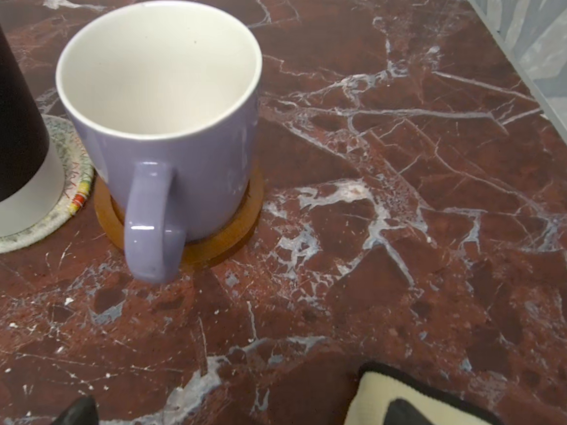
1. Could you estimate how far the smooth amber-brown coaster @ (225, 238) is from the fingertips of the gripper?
approximately 11.0 cm
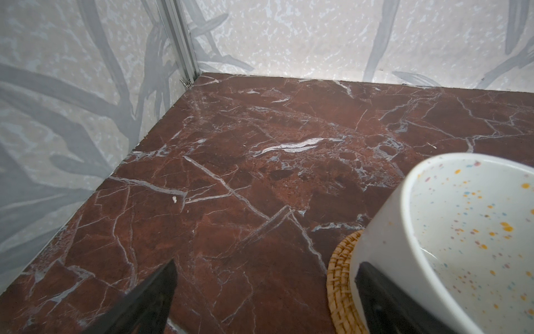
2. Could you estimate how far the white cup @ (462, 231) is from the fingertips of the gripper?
approximately 13.1 cm
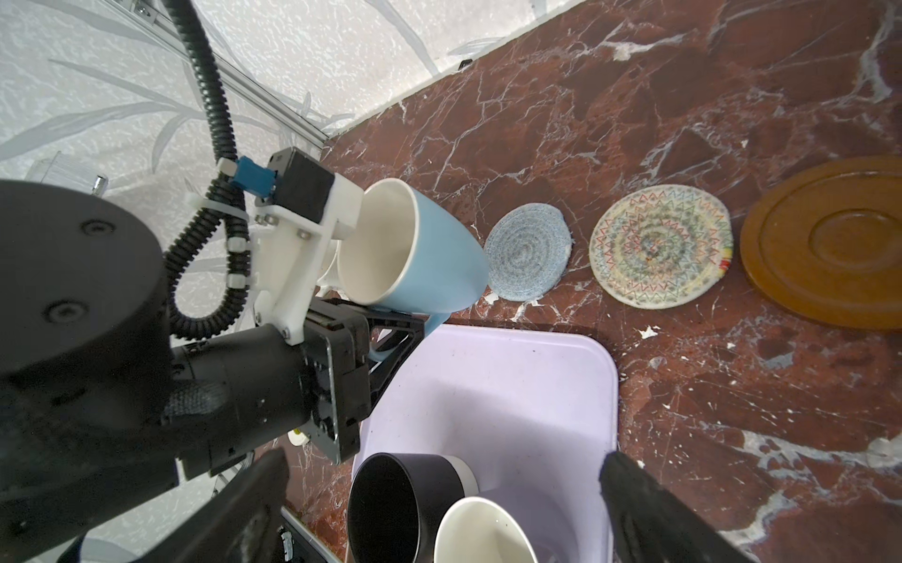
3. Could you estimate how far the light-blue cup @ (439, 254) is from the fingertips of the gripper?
approximately 13.3 cm
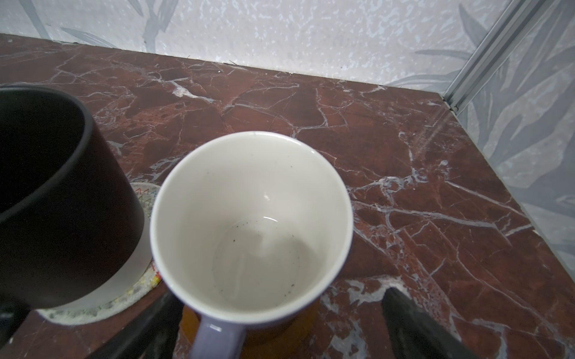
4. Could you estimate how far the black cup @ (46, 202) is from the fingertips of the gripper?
approximately 9.5 cm
